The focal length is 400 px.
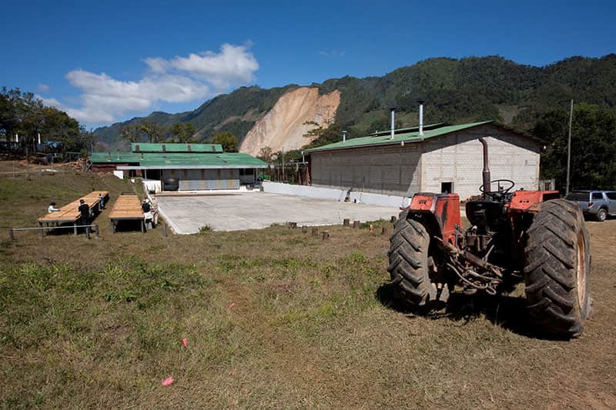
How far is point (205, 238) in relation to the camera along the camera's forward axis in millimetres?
12734

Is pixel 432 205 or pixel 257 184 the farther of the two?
pixel 257 184

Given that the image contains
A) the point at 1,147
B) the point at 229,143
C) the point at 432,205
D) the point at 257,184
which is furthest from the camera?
the point at 229,143

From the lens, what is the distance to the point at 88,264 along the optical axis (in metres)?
8.18

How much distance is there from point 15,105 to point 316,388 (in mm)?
63625

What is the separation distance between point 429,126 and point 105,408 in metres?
32.2

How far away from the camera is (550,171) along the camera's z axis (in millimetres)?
33062

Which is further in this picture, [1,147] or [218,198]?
[1,147]

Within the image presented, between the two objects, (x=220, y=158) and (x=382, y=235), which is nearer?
(x=382, y=235)

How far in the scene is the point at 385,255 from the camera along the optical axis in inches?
381

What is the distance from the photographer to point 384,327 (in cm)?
495

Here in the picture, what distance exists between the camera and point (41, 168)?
41.1 metres

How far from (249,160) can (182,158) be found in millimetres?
7609

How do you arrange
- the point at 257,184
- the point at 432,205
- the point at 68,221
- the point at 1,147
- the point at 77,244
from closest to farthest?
the point at 432,205, the point at 77,244, the point at 68,221, the point at 257,184, the point at 1,147

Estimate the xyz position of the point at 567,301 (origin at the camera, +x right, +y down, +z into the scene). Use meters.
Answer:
(2.71, 1.01, 4.14)

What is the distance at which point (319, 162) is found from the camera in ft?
128

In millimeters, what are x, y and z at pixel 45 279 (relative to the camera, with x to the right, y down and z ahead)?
(-4173, 1185, 6305)

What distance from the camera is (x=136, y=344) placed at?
434cm

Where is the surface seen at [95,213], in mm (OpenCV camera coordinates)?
(-10004, 399, 18734)

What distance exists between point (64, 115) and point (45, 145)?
7.49 m

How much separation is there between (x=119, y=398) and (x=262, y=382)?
4.01 feet

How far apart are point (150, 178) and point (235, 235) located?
110 ft

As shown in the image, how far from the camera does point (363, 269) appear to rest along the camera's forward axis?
790 centimetres
